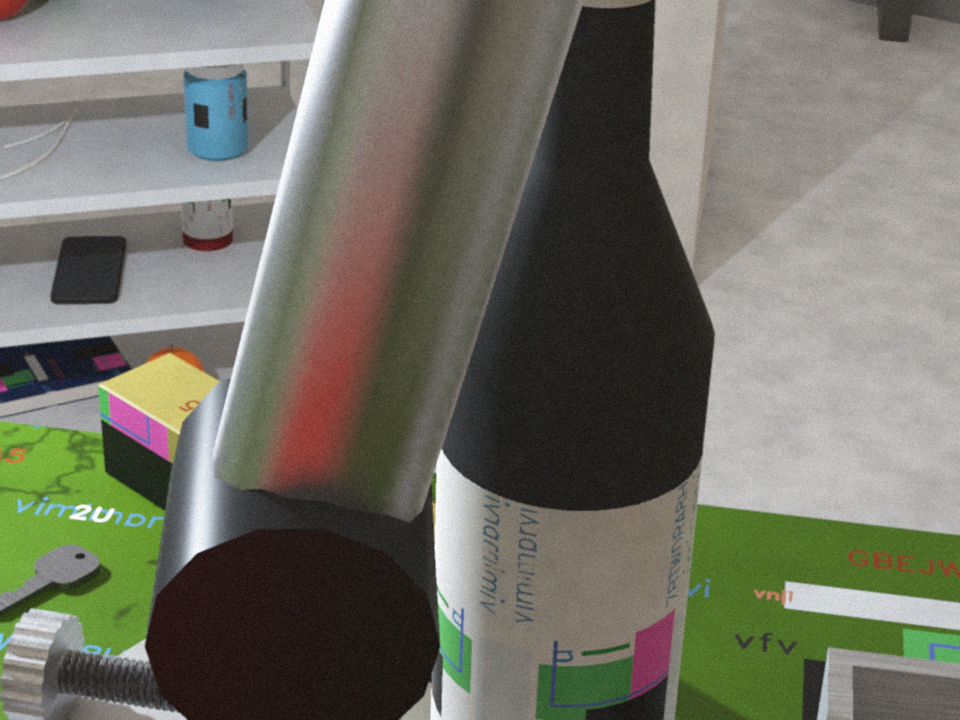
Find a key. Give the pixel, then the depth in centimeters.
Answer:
(54,575), 73.5 centimeters

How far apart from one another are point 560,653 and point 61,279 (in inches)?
60.94

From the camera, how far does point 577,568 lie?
1.753 ft

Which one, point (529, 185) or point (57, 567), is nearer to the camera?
point (529, 185)

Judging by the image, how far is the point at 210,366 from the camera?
2167mm

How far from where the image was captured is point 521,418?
51.4 cm

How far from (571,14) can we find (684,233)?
2002mm

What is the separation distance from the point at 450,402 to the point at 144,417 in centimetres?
38.1

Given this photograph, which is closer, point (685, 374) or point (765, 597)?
point (685, 374)

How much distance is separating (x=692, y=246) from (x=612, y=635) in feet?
6.010

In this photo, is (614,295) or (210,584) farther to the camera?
(614,295)

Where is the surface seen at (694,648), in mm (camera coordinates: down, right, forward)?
(106, 79, 715)

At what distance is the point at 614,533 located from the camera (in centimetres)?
53.0

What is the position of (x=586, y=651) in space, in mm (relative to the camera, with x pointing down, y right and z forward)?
(82, 30, 549)

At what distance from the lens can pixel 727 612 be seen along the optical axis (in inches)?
28.91

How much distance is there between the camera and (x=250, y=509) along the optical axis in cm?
39.8

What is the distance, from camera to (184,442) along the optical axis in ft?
1.455

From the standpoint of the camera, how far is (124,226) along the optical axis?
2.146m
